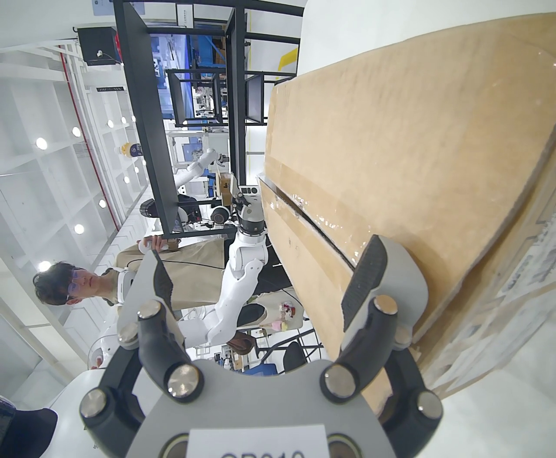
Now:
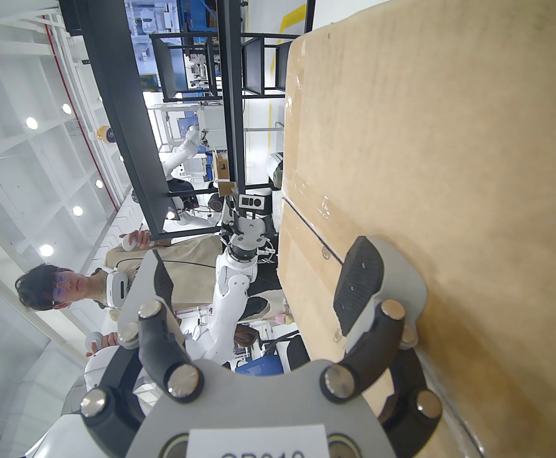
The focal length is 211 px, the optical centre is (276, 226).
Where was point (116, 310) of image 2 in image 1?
[122, 308]
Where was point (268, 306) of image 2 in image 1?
[265, 313]
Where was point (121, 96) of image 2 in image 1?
[149, 119]
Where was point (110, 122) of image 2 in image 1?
[140, 138]
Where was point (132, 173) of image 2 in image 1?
[153, 180]
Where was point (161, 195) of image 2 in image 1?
[173, 203]
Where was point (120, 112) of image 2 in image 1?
[147, 132]
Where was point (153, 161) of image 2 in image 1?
[168, 173]
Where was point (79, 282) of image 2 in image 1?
[92, 279]
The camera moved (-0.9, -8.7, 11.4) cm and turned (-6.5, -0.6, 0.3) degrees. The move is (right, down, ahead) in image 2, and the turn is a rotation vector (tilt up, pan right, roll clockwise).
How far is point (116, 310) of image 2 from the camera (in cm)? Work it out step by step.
Same point in image 1: (122, 308)
Lens distortion: too large to triangulate
Depth ≈ 82.0 cm
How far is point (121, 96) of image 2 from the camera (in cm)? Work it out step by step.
Same point in image 1: (149, 119)
Lens distortion: too large to triangulate
Depth ≈ 55.5 cm
